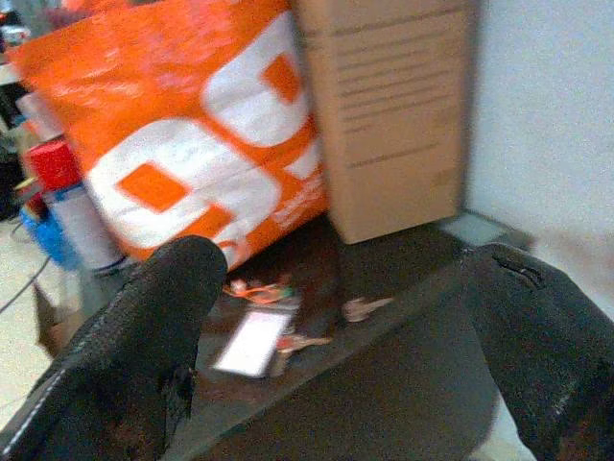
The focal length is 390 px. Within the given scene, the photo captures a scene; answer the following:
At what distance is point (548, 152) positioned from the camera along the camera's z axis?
1.550 ft

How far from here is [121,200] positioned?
445mm

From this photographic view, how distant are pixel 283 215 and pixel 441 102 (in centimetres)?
25.0

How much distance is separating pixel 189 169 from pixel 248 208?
0.092 metres

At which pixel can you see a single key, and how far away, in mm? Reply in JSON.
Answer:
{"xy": [365, 308], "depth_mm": 452}

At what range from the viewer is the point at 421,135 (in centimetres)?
49.2

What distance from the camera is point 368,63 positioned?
0.427 m

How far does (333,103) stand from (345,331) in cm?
25.9

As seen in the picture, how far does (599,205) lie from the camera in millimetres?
447

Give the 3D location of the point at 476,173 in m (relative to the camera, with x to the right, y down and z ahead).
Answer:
(0.248, -0.083, 0.577)

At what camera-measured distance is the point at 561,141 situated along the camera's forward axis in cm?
45.5

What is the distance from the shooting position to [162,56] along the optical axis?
403mm

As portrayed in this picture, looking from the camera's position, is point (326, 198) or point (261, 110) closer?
point (261, 110)

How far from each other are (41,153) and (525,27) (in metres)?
0.584

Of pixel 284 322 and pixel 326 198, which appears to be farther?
pixel 326 198

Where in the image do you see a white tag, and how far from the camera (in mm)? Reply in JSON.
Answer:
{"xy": [252, 343], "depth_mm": 430}

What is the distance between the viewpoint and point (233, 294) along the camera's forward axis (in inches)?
19.60

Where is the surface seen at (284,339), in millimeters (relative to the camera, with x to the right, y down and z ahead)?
(-27, 120, 428)

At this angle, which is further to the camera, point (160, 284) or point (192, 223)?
point (192, 223)
